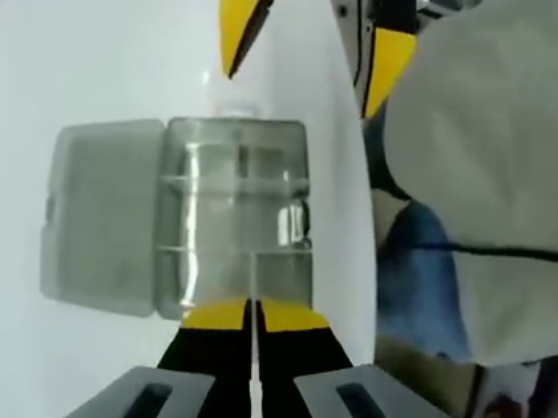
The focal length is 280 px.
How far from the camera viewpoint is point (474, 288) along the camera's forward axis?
19.1cm

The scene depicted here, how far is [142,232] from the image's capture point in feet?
0.712

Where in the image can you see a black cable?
(504,252)

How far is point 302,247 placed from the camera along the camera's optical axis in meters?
0.228

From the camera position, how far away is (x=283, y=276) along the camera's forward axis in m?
0.252

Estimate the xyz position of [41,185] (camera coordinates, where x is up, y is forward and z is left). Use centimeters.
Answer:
(1.8, 21.9, 24.8)

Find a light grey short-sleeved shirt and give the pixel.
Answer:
(529, 137)

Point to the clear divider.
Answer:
[251, 275]

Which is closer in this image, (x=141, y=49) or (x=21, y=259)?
(x=21, y=259)

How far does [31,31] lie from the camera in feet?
0.781

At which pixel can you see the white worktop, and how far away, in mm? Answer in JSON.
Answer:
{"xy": [24, 109], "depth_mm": 224}

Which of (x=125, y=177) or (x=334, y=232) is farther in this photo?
(x=334, y=232)

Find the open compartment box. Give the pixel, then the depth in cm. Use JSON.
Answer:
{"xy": [234, 216], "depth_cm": 25.4}

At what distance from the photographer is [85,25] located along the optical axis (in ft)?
0.840

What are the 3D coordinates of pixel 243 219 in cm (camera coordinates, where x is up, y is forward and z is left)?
(-1.0, 25.5, 3.2)

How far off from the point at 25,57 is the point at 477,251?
1.884 ft

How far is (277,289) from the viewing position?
248 millimetres

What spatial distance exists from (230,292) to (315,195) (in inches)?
4.73

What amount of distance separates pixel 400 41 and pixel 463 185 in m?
0.131

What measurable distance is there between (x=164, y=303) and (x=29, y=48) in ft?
1.335

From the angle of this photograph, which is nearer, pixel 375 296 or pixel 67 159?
pixel 67 159

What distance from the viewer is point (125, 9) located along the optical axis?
271mm
